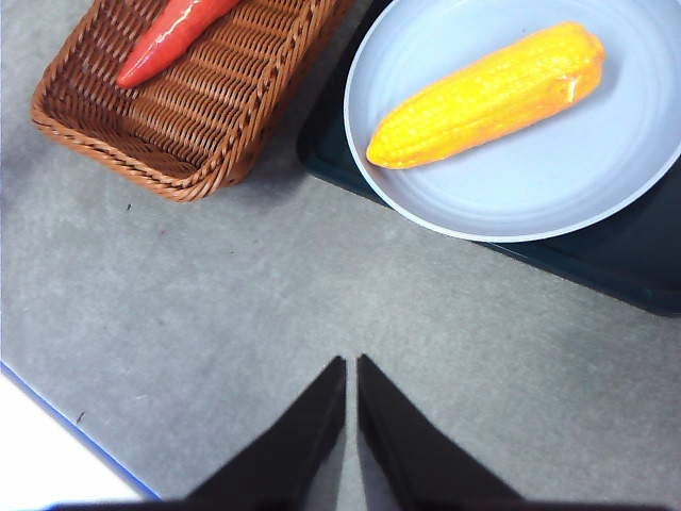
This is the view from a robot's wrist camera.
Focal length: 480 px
> What is the distance between pixel (x=366, y=393) and the long red vegetable located at (x=169, y=37), measured point to point?
0.381 m
> Is the camera more than 0.6 m away from the long red vegetable located at (x=169, y=37)?
No
> What is the depth value of pixel (x=259, y=363)?
0.308 m
